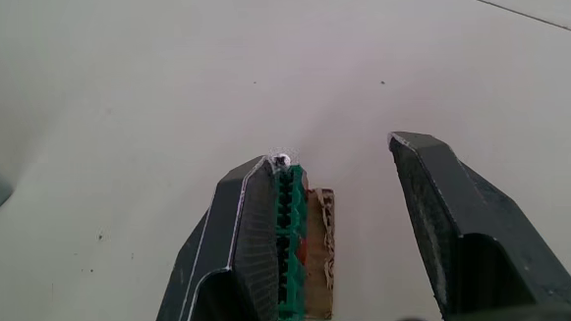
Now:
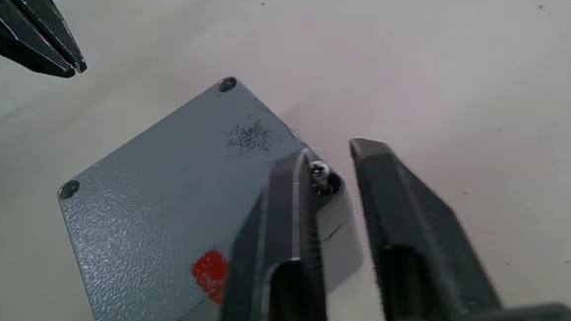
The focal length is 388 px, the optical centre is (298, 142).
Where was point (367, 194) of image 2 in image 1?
on the gripper
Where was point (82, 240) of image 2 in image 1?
out of view
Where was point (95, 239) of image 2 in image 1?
out of view
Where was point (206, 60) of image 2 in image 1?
out of view
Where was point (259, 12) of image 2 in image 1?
out of view
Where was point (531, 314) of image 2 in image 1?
on the gripper
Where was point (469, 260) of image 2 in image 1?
on the gripper
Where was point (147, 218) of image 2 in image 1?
out of view
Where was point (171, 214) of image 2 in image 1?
out of view
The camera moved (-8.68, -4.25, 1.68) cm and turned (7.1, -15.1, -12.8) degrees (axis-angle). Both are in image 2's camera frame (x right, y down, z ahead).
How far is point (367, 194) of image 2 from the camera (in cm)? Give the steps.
Match in image 1: it moves with the camera, so can't triangulate
Depth ≈ 7.7 cm
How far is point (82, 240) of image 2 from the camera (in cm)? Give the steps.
Match in image 1: out of view, so can't triangulate
Depth ≈ 12.4 cm
